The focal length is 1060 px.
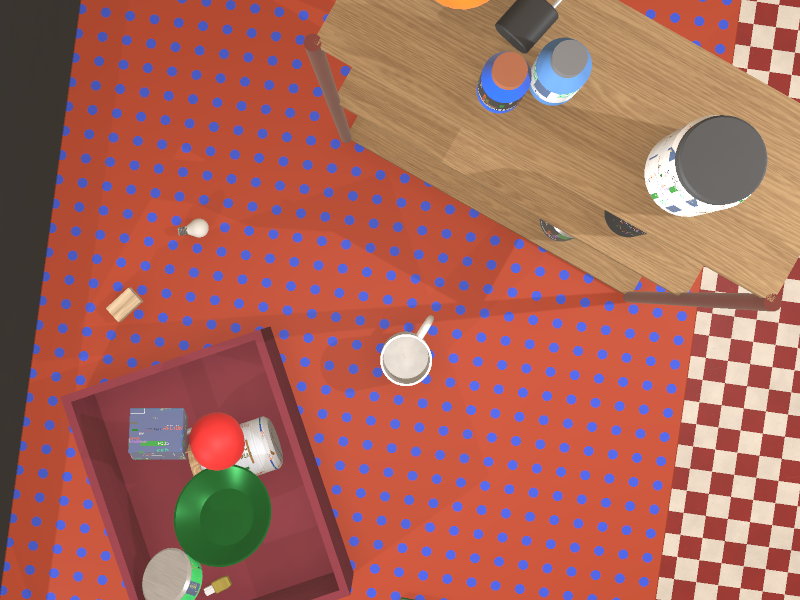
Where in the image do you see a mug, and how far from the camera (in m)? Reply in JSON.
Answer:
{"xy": [407, 356], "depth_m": 1.622}

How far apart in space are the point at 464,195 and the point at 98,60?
0.597 m

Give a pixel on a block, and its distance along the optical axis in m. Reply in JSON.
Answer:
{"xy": [124, 304], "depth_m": 1.608}

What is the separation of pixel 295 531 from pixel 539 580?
38.3cm

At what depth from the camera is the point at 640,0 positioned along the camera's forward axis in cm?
162.0

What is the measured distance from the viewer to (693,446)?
2.287 m

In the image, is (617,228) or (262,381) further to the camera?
(262,381)

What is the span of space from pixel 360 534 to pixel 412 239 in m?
0.460

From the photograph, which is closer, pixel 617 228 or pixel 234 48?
pixel 617 228

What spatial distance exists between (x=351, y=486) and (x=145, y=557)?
32.8 centimetres

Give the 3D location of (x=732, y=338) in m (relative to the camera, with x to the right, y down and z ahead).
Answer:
(0.717, 0.083, 2.285)

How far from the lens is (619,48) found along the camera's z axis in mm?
994

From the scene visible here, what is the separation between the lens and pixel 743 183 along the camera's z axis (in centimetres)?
87.9

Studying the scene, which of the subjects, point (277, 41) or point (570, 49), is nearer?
point (570, 49)

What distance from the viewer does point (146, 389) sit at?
162.3cm

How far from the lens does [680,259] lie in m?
1.305

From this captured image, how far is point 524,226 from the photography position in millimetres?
1613

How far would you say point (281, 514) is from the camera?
5.333ft

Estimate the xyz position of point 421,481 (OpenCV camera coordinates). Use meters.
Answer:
(0.033, 0.279, 1.628)
